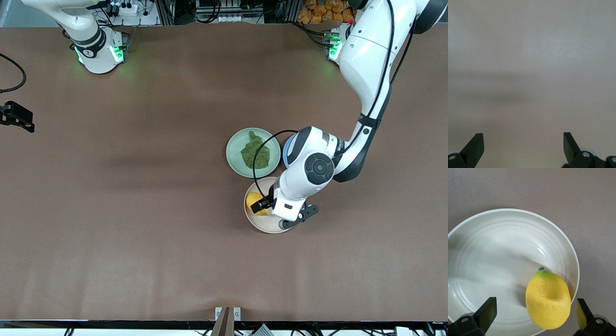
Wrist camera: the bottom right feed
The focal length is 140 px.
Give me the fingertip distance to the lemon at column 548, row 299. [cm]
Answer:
The lemon at column 548, row 299 is 1.5 cm away.
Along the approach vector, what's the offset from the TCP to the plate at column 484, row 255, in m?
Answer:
Approximately 0.029 m.
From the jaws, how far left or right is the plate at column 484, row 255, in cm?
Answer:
Estimate: 7.4 cm to the left.
